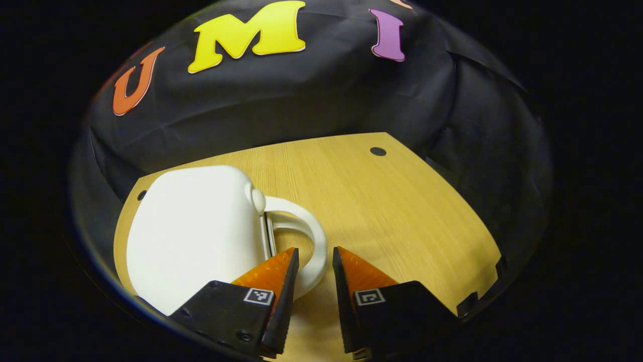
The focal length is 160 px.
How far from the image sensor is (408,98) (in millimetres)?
500

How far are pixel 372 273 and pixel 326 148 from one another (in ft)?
1.500

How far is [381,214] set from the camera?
1.015ft

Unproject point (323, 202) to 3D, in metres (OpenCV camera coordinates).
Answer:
(0.008, 0.045, 0.335)

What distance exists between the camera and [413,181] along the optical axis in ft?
1.280

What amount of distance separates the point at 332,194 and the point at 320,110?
32.7 cm

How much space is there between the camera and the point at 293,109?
45.6 centimetres

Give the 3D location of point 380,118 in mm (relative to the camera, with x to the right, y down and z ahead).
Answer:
(239, -291, 556)

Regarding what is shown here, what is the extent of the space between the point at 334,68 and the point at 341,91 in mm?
97

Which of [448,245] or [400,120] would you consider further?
[400,120]

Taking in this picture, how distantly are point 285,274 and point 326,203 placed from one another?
0.238 metres

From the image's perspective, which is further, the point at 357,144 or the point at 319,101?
the point at 357,144

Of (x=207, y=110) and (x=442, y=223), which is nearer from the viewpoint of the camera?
(x=442, y=223)

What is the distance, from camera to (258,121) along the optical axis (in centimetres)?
45.3

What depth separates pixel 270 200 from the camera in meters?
0.212

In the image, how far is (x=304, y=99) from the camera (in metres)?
0.438

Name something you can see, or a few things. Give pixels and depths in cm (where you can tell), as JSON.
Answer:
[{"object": "white suitcase", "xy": [196, 226]}, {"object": "counter", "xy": [382, 201], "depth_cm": 33.8}]

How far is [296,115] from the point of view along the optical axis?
1.554ft
